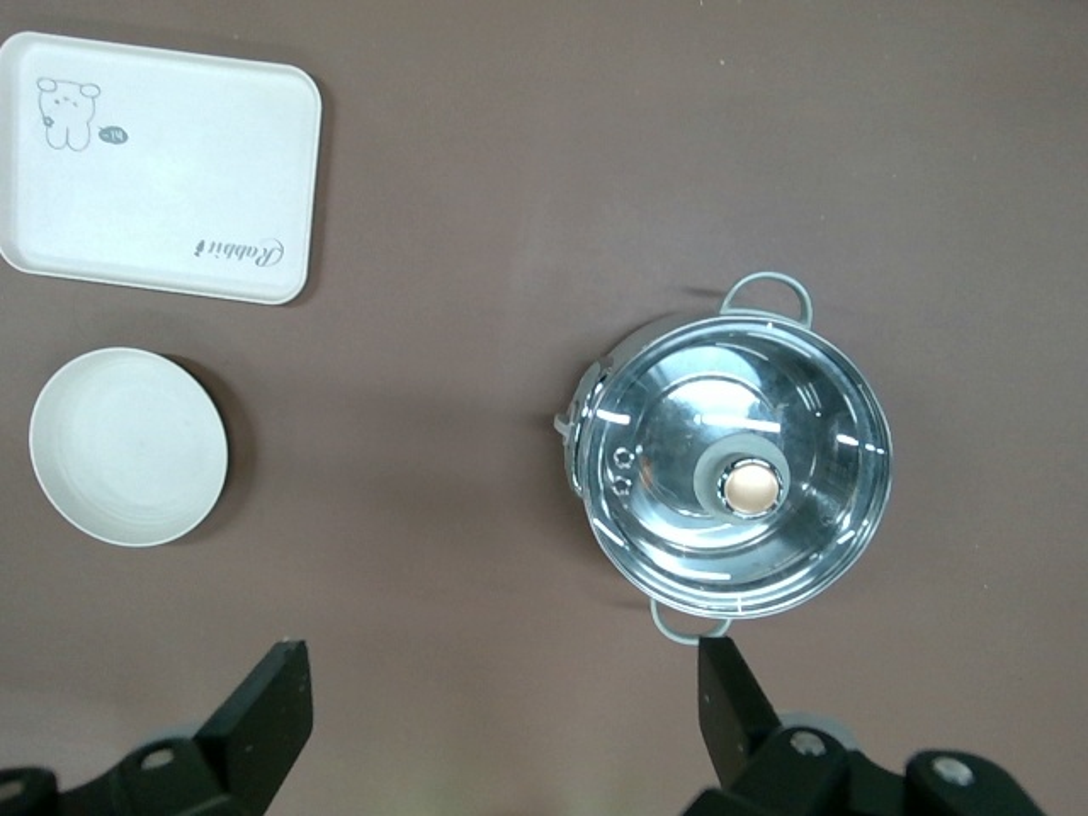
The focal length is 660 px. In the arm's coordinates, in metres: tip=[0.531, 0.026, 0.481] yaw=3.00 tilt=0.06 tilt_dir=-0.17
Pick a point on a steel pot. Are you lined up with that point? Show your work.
Steel pot: at (726, 441)
Where the gripper would land: (558, 428)
Error right in the image ≈ 0.124 m
Error up in the image ≈ 0.000 m
Image right, in the arm's axes = (cos(yaw), sin(yaw)) = (cos(3.00), sin(3.00)) = (-0.990, 0.141)
Image up, in the arm's axes = (-sin(yaw), cos(yaw)) = (-0.141, -0.990)
Move = error right · image right + error up · image up = 0.124 · (-0.990, 0.141) + 0.000 · (-0.141, -0.990) = (-0.123, 0.017) m
Goal = tip + move = (0.531, 0.026) + (-0.123, 0.017) = (0.408, 0.043) m
Distance to move = √((-0.123)² + 0.017²) = 0.124 m
Lined up (within 0.02 m)? 0.124 ≥ 0.02, so no
